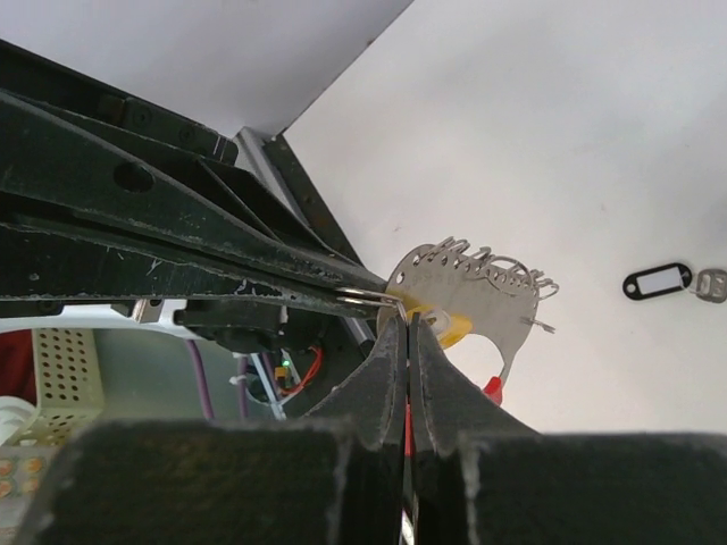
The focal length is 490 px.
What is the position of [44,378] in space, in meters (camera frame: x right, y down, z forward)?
(-0.378, 0.127, 0.622)

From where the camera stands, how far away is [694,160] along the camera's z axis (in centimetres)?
35.6

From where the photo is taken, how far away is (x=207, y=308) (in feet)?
1.277

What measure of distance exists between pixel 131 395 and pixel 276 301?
581 mm

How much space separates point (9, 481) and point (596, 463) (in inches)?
26.76

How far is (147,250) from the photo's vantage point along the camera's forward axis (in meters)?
0.139

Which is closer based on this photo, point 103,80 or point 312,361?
point 312,361

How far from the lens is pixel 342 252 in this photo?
528mm

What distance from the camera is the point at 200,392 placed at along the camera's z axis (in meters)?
0.566

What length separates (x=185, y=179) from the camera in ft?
0.567

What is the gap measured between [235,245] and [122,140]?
4.7 cm

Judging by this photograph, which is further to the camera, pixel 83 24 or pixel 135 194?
pixel 83 24

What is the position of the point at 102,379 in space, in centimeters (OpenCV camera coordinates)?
(-34.6, 14.4, 68.9)

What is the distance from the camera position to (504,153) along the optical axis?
0.451 m

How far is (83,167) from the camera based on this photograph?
12.6cm

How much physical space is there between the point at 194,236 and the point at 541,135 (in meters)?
0.380

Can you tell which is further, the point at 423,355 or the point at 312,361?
the point at 312,361

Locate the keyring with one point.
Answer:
(477, 290)
